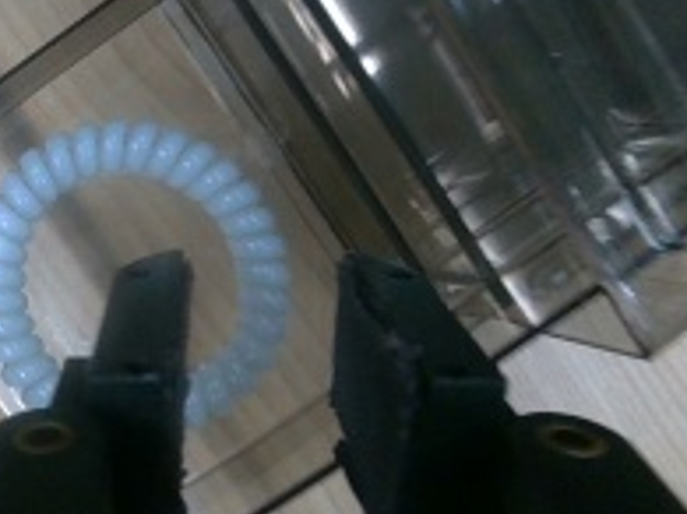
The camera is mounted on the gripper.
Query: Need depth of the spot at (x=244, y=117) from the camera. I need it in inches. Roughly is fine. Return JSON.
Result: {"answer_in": 8}
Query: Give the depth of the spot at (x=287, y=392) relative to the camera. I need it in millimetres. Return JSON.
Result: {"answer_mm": 206}
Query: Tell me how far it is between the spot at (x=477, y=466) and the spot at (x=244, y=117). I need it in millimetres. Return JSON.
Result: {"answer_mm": 141}
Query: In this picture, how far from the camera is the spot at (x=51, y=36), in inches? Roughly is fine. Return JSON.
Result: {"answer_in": 7}
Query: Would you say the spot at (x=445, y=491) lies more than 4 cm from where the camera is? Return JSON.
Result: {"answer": true}
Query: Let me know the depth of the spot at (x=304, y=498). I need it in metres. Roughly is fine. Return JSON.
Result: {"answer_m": 0.21}
